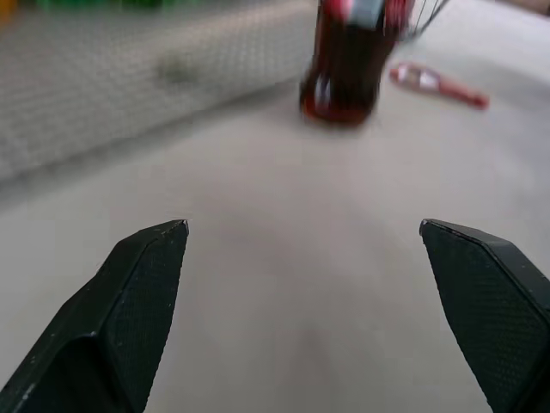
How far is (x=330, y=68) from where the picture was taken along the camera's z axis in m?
0.222

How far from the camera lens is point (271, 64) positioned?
0.300 metres

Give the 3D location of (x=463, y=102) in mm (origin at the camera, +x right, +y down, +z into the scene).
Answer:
(173, -95, 305)

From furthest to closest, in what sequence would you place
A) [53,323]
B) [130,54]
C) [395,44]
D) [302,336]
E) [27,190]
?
[130,54]
[395,44]
[27,190]
[302,336]
[53,323]

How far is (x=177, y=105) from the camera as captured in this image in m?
0.241

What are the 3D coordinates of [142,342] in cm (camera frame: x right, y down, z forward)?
(-2.6, 2.7, 6.7)

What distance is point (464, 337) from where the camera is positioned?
77mm

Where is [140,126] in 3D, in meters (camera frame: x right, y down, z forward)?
(-0.087, -0.053, 0.219)

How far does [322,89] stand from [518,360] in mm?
204

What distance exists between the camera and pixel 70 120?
0.214 metres

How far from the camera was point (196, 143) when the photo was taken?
0.701ft

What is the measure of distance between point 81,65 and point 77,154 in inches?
4.56

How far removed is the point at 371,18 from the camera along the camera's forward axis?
195 millimetres

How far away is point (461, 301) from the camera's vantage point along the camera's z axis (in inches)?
3.13

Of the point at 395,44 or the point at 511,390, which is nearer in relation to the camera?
the point at 511,390

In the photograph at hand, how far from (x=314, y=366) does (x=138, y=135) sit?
0.557 feet

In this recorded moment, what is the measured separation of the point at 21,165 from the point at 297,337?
171mm

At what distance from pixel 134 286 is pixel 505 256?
7.6 centimetres

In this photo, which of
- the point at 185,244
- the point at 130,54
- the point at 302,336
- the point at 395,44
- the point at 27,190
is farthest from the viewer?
the point at 130,54

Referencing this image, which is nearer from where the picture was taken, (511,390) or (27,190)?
(511,390)

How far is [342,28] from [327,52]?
0.058ft

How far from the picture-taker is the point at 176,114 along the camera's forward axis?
0.767 ft

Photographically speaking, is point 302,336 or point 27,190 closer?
point 302,336
